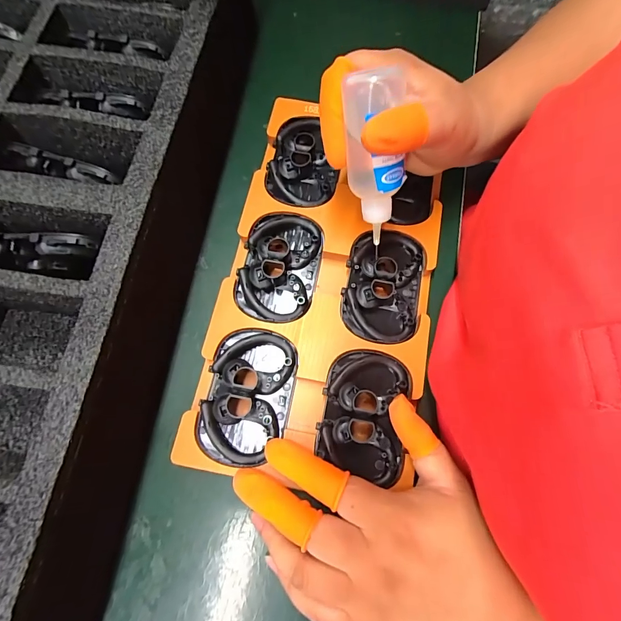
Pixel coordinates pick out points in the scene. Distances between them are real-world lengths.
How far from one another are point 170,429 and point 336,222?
0.646 ft

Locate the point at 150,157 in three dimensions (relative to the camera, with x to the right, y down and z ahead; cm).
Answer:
(-9.7, -9.3, 21.8)

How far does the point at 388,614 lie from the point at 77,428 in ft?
0.61

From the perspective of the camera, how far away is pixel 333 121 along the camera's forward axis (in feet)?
0.69

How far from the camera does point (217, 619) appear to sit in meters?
0.22

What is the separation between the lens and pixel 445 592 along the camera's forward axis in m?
0.18

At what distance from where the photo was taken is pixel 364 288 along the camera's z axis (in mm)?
255

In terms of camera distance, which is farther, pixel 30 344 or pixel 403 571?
pixel 30 344

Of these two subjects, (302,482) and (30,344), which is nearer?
(302,482)

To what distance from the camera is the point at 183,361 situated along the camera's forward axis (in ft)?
0.87

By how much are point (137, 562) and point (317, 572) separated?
121 millimetres

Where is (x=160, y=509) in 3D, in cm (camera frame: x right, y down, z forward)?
(-9.8, 13.1, 23.8)

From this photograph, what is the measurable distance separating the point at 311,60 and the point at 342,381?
41.2 centimetres

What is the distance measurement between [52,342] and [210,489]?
14.8cm

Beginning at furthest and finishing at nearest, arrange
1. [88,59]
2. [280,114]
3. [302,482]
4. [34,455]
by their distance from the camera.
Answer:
1. [280,114]
2. [88,59]
3. [302,482]
4. [34,455]

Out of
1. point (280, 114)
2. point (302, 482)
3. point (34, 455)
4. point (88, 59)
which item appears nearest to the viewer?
point (34, 455)

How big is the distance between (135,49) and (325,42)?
262mm

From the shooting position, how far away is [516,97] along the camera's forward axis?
0.23 m

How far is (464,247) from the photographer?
22.4 centimetres

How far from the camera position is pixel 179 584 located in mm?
225

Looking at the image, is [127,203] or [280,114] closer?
[127,203]

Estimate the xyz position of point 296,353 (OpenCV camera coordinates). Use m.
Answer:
(-0.009, 0.031, 0.252)

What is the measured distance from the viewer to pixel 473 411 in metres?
0.18
